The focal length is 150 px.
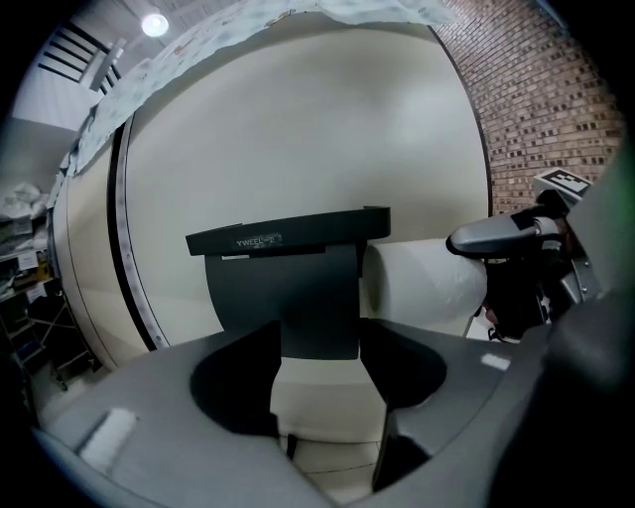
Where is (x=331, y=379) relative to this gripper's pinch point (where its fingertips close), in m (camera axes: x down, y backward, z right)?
(0.224, -0.154, 0.021)

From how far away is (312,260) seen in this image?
9.2 cm

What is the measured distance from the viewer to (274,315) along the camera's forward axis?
102 millimetres

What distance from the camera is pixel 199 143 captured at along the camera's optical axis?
188 mm

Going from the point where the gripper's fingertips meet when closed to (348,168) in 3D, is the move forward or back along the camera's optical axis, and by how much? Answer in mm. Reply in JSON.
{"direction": "forward", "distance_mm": 64}

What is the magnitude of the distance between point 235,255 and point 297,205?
0.364 ft

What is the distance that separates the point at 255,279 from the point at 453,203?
0.857 ft

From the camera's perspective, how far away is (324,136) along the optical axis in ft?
0.551

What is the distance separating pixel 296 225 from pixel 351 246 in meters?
0.038

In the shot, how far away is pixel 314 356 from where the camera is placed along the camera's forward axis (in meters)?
0.103

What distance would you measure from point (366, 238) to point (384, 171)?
134 millimetres

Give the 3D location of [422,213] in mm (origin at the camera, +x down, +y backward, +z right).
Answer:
(-50, -175, 140)

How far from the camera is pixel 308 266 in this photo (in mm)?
103

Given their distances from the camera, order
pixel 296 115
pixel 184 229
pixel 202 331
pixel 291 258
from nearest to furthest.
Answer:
pixel 291 258
pixel 296 115
pixel 184 229
pixel 202 331

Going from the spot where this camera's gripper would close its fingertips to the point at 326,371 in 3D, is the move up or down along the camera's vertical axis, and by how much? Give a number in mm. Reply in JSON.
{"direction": "down", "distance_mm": 195}

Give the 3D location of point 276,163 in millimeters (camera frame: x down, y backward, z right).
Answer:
(-120, -183, -57)

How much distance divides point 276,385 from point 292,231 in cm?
41.7

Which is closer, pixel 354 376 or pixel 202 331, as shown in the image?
pixel 354 376

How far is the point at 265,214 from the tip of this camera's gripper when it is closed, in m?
0.160

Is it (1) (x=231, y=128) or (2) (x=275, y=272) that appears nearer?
(2) (x=275, y=272)

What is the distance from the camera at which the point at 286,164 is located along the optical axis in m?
0.182

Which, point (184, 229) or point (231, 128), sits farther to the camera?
point (184, 229)

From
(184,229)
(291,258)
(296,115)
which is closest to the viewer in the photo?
(291,258)

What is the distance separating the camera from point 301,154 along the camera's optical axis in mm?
177

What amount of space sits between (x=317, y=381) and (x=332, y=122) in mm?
476

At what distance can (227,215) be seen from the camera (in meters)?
0.209

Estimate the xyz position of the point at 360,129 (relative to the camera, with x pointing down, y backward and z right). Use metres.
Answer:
(-0.159, -0.160, 0.055)
